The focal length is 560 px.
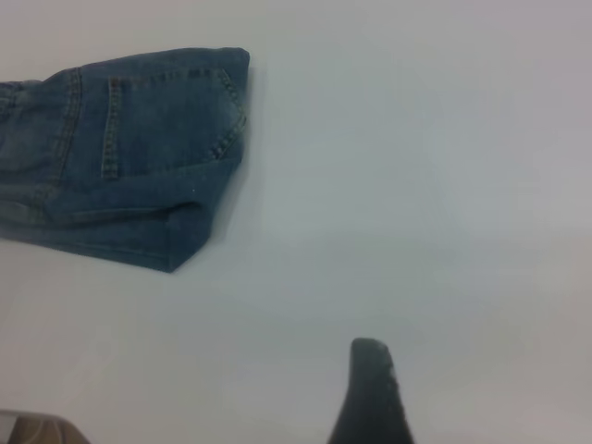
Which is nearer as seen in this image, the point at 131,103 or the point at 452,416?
the point at 452,416

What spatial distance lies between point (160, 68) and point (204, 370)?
0.320 metres

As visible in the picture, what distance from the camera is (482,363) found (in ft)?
1.323

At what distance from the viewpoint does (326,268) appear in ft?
1.505

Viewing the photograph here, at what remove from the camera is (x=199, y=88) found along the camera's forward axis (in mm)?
558

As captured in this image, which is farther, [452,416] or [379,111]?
[379,111]

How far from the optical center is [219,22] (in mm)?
623

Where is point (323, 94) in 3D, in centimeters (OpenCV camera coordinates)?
(3.2, -13.0, 55.2)

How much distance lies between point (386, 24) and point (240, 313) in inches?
13.39

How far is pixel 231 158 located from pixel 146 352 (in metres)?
0.186

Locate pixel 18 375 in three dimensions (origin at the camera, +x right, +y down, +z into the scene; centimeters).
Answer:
(-21.6, 11.7, 44.9)

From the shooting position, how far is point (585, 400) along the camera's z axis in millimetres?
380

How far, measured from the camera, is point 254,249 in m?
0.478

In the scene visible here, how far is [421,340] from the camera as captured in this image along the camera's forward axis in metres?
0.417

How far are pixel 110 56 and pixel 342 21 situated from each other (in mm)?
254

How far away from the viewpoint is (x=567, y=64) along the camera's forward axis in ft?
1.734

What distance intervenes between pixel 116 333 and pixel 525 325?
31.4cm

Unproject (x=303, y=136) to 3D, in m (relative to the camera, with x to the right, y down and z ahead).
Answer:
(0.012, -0.086, 0.531)

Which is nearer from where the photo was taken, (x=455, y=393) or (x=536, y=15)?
(x=455, y=393)

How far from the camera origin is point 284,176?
51.1 centimetres

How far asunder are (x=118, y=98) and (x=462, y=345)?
1.312ft
